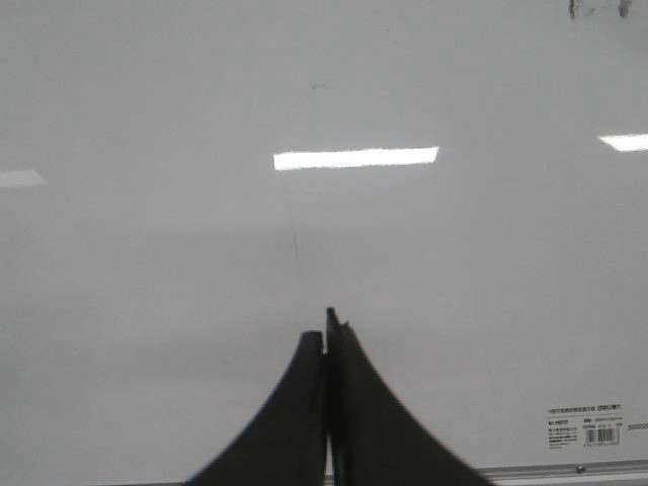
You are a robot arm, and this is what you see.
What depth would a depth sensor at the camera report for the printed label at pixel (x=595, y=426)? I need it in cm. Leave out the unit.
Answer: 32.0
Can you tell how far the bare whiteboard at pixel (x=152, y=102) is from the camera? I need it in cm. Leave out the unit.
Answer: 30.6
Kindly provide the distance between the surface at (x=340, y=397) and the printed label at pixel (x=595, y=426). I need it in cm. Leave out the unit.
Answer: 30.7
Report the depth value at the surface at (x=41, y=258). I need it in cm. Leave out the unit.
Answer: 31.3
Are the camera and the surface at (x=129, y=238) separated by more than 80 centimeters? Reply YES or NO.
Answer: NO
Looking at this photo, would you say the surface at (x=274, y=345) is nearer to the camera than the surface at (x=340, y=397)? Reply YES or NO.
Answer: NO
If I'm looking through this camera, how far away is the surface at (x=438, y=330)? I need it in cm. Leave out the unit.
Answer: 31.5
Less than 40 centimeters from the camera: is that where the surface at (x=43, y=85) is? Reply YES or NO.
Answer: YES
